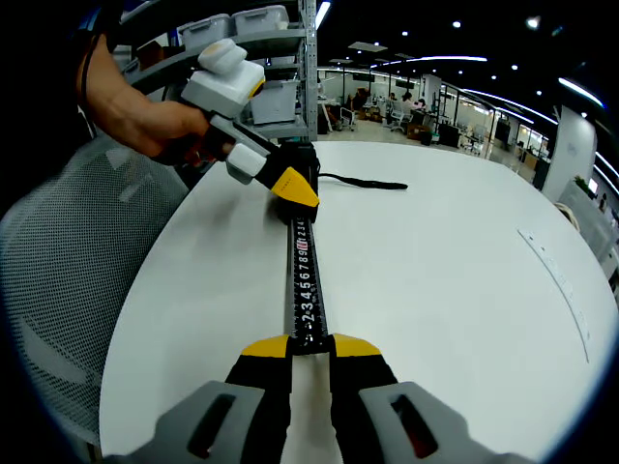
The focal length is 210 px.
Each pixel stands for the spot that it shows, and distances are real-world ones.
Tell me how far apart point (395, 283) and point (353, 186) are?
0.189 metres

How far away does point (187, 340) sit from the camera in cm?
12.4

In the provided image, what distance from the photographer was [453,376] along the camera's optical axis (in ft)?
0.314

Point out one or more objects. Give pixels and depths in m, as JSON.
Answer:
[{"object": "case", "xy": [302, 167], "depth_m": 0.215}]

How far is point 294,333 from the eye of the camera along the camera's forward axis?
4.52 inches

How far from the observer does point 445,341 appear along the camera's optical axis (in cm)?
11.9

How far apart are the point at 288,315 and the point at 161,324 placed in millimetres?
118

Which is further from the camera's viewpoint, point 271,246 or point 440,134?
point 440,134

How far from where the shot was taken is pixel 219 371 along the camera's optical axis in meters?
0.109

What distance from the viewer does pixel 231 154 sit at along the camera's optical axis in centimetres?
16.2

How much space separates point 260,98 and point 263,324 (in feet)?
3.904

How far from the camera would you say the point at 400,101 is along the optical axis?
4.129 m

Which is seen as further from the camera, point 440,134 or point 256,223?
point 440,134

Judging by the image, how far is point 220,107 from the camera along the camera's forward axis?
0.155m

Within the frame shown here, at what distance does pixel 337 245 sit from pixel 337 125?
14.880 ft

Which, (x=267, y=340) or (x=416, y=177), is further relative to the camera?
(x=416, y=177)

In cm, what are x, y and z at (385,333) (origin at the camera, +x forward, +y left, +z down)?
(13.2, -5.3, 7.0)

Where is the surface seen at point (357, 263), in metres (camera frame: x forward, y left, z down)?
(0.187, -0.041, 0.023)
